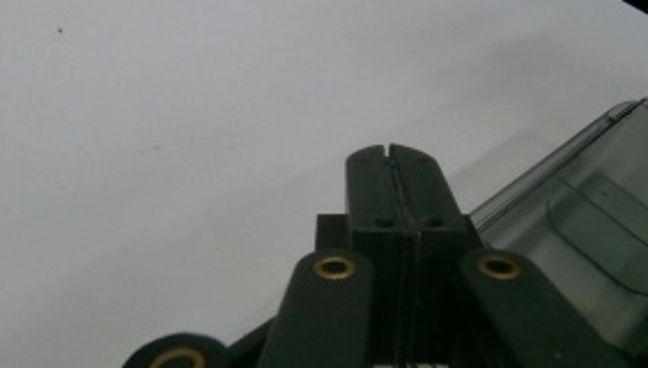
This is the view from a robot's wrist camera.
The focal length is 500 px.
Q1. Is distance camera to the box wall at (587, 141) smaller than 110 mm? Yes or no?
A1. no

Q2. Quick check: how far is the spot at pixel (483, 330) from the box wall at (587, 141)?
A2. ~171 mm

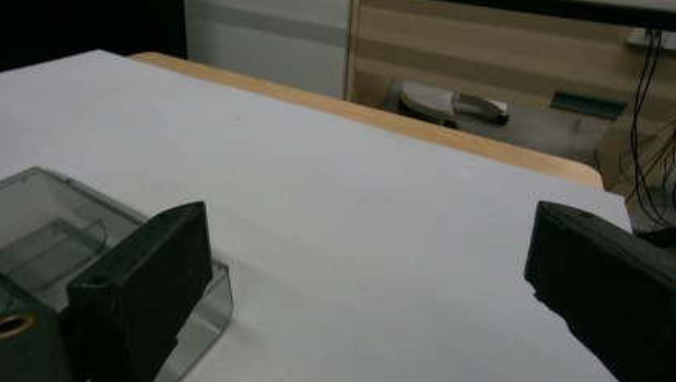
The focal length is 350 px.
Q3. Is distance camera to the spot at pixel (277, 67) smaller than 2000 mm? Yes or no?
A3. yes

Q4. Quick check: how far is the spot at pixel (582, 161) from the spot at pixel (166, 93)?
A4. ~1768 mm

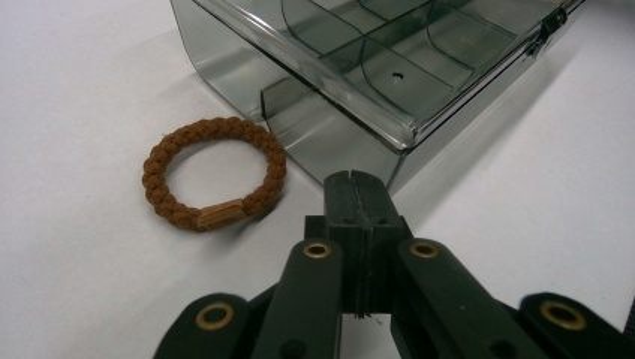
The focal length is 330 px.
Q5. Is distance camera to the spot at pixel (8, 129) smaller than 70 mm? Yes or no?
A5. no

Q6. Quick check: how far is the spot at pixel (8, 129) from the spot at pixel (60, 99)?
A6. ~23 mm

